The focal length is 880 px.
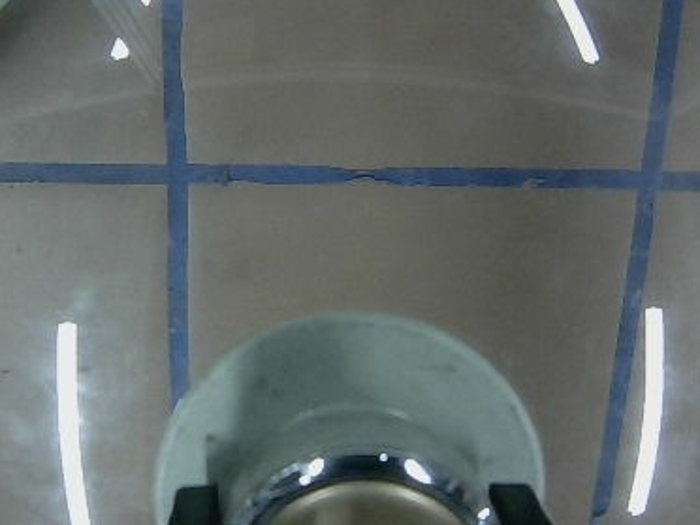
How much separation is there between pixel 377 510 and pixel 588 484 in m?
0.40

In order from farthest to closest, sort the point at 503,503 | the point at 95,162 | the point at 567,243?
the point at 567,243
the point at 95,162
the point at 503,503

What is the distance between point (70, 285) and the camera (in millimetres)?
441

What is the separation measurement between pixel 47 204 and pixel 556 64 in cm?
25.9

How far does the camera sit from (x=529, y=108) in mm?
432

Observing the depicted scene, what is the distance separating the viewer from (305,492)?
13.2 centimetres

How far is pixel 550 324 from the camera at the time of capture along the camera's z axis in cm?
47.1

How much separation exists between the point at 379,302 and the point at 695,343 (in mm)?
168

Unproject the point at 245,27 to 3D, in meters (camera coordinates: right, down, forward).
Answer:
(-0.050, -0.112, 0.410)

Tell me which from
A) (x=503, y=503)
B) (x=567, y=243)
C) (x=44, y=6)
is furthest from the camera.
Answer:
(x=567, y=243)

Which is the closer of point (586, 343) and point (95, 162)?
point (95, 162)

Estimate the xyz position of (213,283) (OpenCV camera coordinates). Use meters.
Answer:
(-0.070, 0.011, 0.449)

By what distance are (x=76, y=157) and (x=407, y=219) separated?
0.554ft

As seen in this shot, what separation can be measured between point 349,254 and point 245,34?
122 mm

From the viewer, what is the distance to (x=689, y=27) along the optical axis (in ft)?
1.39

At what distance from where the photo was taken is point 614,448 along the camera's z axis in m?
0.50

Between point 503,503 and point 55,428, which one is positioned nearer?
point 503,503

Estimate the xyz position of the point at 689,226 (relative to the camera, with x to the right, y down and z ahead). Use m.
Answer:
(0.172, -0.019, 0.457)

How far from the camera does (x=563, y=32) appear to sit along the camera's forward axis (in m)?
0.41

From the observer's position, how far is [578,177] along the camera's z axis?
0.45 meters

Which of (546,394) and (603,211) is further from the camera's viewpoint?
(546,394)

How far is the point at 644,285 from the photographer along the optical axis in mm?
467

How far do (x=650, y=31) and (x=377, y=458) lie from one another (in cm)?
34.6
